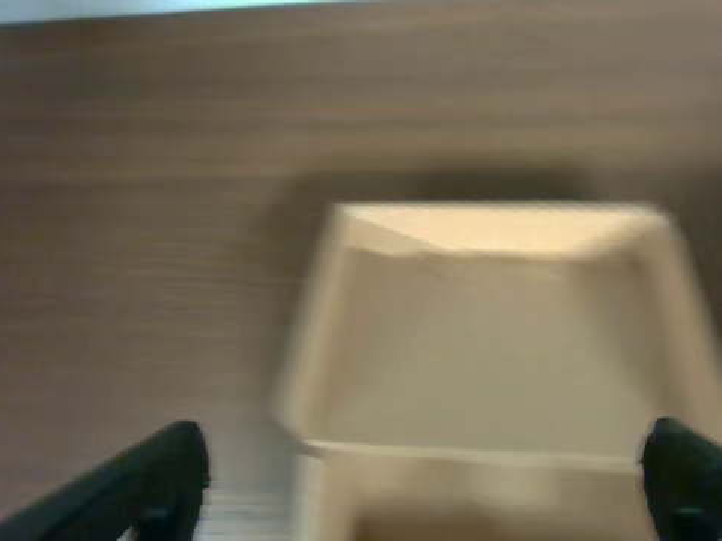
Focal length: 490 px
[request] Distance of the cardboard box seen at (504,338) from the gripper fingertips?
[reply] 19.3 centimetres
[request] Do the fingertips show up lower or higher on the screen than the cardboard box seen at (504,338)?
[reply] lower
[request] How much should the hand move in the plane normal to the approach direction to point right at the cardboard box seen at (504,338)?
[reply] 4.4 centimetres to the right; 8.7 centimetres down
